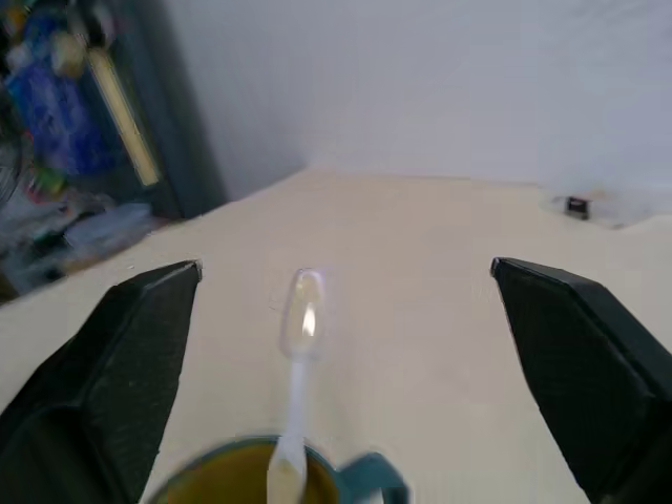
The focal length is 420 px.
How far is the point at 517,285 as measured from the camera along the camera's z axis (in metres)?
0.09

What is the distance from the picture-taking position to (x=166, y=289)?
0.08m

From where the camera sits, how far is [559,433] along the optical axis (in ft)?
0.25

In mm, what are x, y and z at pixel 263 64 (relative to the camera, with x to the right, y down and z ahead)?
(-137, -378, 837)

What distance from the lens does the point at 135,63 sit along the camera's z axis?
0.91 meters

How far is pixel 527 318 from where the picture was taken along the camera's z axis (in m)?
0.09

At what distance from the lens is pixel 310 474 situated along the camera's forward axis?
0.19 m

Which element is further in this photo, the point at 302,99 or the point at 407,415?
the point at 302,99

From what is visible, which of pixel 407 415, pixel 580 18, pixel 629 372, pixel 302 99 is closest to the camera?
pixel 629 372

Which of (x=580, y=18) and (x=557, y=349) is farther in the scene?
(x=580, y=18)

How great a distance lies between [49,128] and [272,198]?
2.185 feet

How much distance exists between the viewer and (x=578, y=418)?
7.1cm

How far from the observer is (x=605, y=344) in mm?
64

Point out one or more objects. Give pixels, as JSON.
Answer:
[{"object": "toothbrush", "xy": [299, 348]}]

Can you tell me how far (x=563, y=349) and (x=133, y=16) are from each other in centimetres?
109.2

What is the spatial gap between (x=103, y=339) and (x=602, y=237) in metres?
0.48

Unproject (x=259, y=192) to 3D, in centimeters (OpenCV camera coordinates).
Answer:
(-14.5, -12.0, 85.2)
